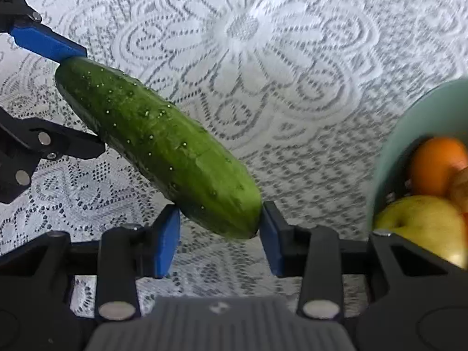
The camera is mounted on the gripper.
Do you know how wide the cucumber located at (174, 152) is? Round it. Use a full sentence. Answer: The cucumber located at (174, 152) has a width of 3 centimetres.
